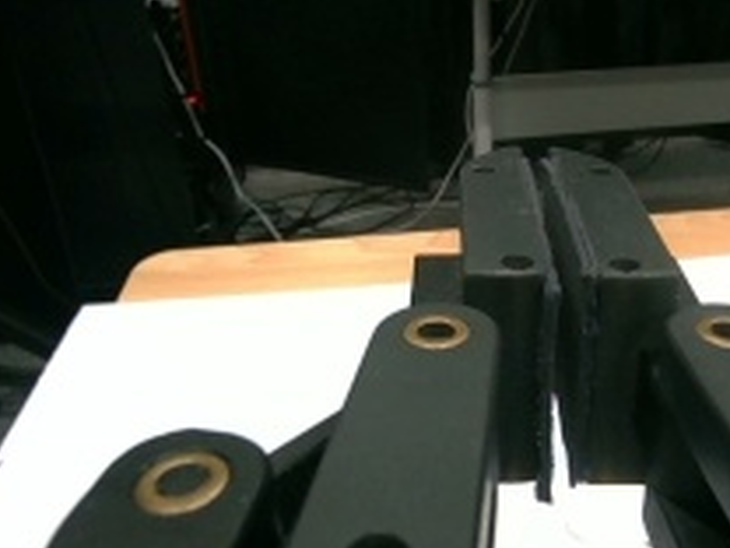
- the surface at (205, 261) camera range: 2 feet.
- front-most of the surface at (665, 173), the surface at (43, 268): The surface at (43, 268).
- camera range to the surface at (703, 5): 7 feet.
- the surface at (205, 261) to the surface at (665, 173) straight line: 6 feet.
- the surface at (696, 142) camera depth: 8 feet.
